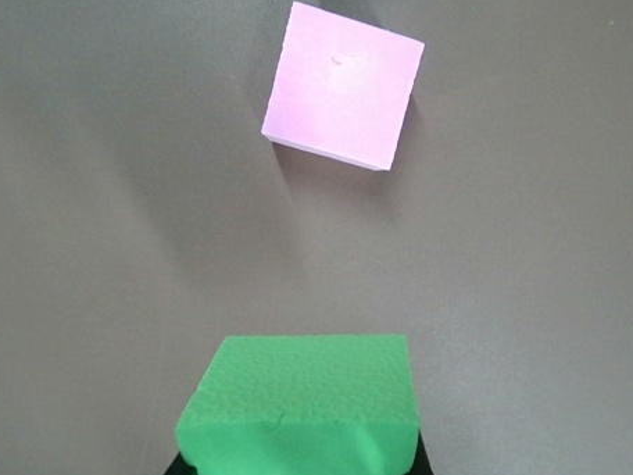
(1) How far are point (153, 245) and the green block at (294, 415) from each other, in cm?
Solution: 21.8 centimetres.
(2) What is the depth separation between the green block at (294, 415) and point (153, 245), the farther of the two, in cm?
Solution: 19.5 centimetres.
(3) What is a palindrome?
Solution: A palindrome is a word or phrase that reads the same forwards and backwards, such as "level".
(4) What's the distance to point (214, 421) from the camera position, in cm?
Solution: 12.2 centimetres.
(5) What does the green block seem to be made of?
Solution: Foam
(6) What's the camera depth reading for point (589, 367), in cm?
Solution: 32.5 centimetres.
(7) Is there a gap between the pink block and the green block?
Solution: Yes
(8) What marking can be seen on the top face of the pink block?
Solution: There is a small, slightly curved mark near the middle of its top face.
